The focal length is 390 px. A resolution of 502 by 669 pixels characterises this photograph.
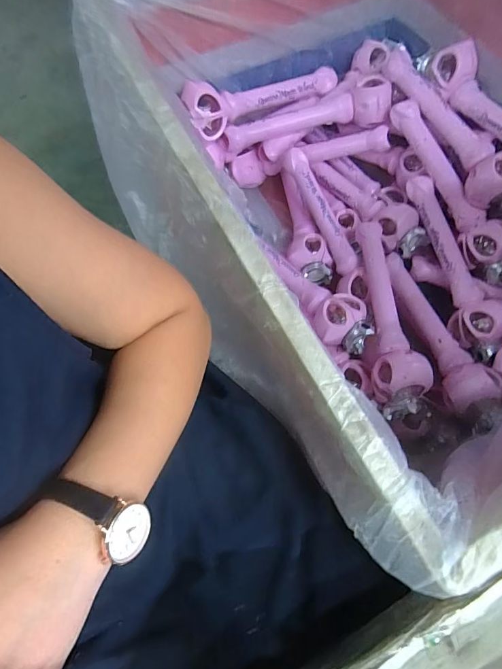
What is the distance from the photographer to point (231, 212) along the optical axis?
0.401m

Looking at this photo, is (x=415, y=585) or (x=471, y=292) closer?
(x=415, y=585)

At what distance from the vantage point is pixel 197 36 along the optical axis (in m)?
0.638

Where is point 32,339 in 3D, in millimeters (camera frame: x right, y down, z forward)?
(-103, 3, 185)

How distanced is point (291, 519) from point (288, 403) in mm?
123

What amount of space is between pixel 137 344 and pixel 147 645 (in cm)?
31.4

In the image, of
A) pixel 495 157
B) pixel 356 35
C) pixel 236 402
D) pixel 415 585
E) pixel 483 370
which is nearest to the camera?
pixel 415 585

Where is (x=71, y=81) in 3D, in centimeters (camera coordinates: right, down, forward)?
(-67.7, -95.1, 148.5)

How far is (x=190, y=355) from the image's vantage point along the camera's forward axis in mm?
302

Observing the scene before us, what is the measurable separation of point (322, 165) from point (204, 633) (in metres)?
0.829

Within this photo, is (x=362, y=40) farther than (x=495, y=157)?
Yes

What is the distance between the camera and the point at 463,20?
69.8 centimetres

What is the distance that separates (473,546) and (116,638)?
33.7 centimetres

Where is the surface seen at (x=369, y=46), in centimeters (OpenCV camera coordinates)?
(24.2, -58.5, 79.8)

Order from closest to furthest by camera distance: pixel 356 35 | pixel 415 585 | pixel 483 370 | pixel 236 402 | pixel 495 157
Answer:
pixel 415 585, pixel 236 402, pixel 483 370, pixel 495 157, pixel 356 35

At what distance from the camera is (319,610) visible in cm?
39.6

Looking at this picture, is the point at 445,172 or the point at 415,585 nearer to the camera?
the point at 415,585

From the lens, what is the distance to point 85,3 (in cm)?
50.0

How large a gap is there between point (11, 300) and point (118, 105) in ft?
1.304

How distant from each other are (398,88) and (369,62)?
0.132 metres

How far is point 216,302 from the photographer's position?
48.2 centimetres

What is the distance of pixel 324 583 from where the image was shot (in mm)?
405

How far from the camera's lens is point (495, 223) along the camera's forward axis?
0.690m
